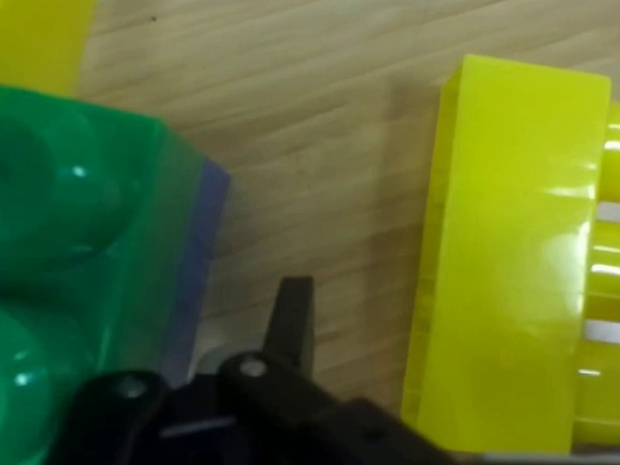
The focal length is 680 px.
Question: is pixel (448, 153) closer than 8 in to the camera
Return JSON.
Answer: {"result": true}

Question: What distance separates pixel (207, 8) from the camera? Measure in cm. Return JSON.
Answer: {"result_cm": 19.0}

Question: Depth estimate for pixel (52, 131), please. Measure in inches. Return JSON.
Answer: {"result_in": 4.0}

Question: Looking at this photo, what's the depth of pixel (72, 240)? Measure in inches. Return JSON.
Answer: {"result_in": 4.2}

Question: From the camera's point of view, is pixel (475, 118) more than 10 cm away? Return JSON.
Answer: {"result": true}

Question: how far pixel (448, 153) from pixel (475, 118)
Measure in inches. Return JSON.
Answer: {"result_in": 0.4}

